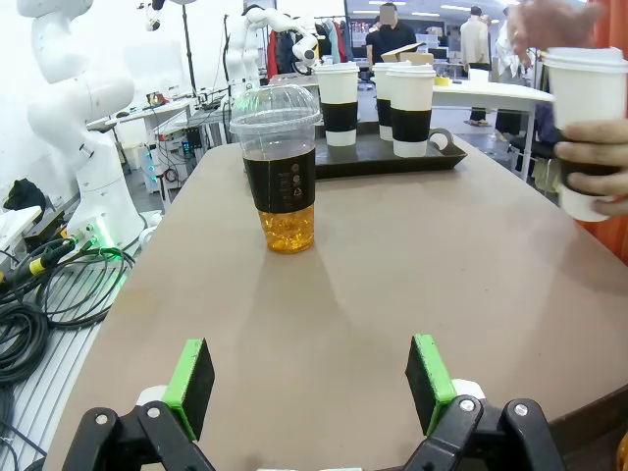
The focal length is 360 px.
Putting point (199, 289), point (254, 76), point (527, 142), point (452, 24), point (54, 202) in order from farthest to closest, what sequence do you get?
point (452, 24)
point (54, 202)
point (254, 76)
point (527, 142)
point (199, 289)

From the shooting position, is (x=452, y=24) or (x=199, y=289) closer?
(x=199, y=289)

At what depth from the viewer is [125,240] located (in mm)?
710

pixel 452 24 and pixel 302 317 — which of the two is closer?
pixel 302 317

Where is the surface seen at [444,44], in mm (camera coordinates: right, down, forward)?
(2416, -3758, 5619)

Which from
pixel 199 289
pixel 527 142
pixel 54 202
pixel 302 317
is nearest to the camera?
pixel 302 317

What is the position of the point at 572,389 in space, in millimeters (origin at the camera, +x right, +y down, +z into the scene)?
(193, 108, 200)

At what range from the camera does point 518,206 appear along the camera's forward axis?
0.451 metres

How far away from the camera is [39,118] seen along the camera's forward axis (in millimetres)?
503

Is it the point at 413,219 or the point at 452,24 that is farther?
the point at 452,24

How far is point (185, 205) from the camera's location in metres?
0.538

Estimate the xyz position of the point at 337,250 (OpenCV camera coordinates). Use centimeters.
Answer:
(2.4, 0.6, 39.3)

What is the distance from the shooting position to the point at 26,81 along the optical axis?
7.112 feet

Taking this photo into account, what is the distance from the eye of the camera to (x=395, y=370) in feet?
0.811

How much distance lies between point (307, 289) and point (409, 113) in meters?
0.401

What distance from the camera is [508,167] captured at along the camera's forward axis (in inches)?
82.43

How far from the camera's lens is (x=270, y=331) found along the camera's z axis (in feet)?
0.961

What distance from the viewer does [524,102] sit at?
181.0 cm

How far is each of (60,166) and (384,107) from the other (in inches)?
132.77

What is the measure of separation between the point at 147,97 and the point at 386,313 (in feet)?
7.445

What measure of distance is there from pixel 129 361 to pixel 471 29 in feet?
17.951

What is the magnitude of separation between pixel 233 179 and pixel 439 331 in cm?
47.0

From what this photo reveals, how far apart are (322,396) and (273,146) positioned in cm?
22.0
